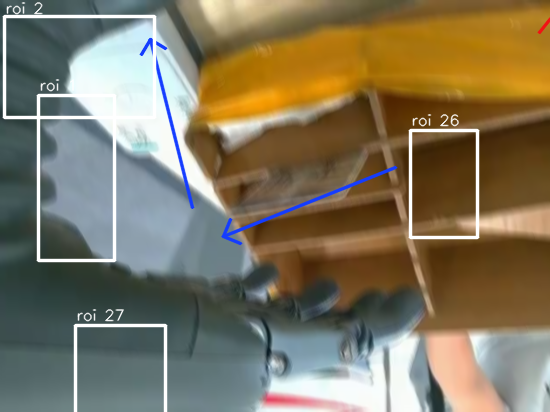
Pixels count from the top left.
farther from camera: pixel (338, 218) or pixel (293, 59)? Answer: pixel (338, 218)
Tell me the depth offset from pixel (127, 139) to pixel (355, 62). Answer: -113 mm
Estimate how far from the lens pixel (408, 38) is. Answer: 167 mm
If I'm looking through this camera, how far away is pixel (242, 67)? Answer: 215 mm
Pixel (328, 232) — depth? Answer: 225 mm
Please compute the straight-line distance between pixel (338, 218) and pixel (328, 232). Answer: 11 mm
